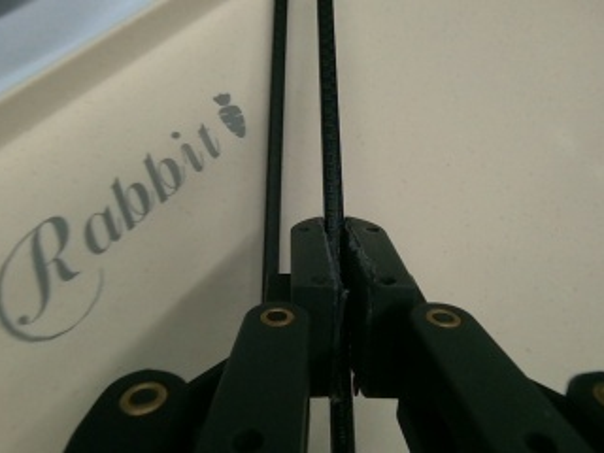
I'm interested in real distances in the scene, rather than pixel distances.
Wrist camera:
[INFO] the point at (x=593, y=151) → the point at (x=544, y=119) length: 24mm
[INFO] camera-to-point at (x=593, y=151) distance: 172mm
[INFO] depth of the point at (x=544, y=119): 174mm
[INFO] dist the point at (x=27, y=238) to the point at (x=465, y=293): 141mm
